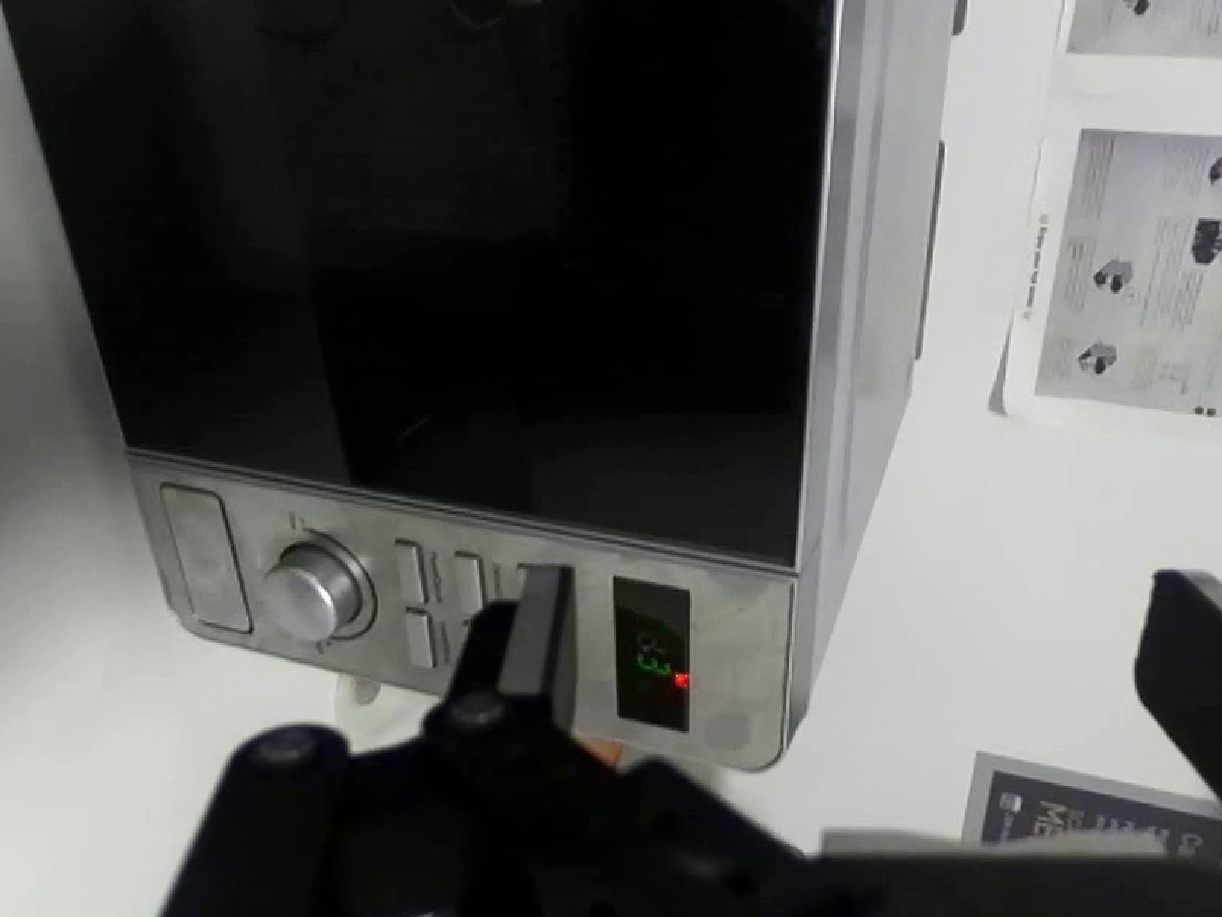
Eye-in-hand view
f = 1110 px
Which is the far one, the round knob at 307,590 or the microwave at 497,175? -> The round knob sits farther back.
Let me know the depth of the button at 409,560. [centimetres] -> It's about 34.1 centimetres away.
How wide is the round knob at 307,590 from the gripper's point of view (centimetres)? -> Something like 3.0 centimetres.
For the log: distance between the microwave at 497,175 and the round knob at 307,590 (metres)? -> It comes to 0.152 metres.
